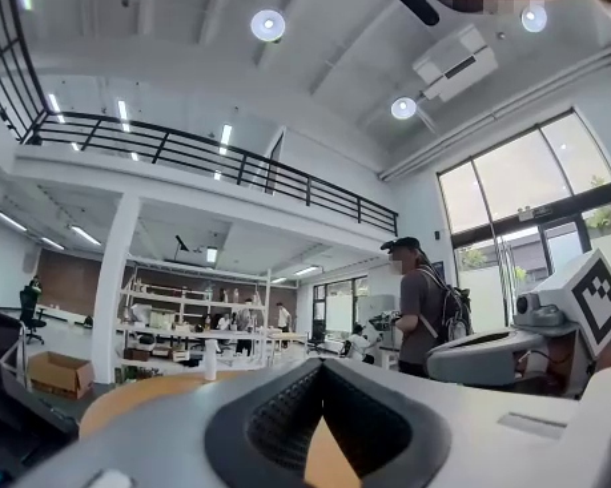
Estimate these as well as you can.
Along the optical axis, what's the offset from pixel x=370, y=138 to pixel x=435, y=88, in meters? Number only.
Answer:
-2.20
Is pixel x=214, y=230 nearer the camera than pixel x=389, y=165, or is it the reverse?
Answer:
pixel x=214, y=230
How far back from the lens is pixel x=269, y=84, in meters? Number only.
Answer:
4.03
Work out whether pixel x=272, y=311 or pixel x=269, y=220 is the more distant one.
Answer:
pixel x=272, y=311
